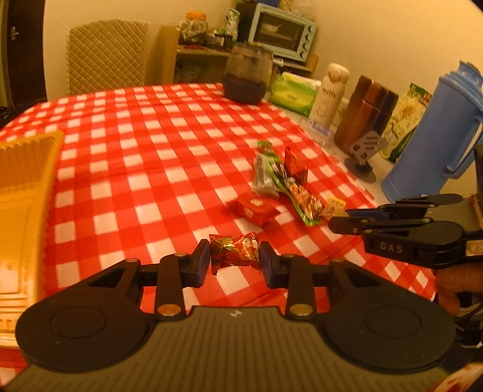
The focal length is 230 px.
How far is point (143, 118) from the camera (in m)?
0.423
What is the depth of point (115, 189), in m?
0.274
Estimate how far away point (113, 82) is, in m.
0.940
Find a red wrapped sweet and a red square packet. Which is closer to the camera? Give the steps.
Red wrapped sweet: at (235, 251), depth ≈ 14.2 cm
Red square packet: at (255, 207), depth ≈ 27.0 cm
Comparison: 14.2 < 27.0
Answer: red wrapped sweet
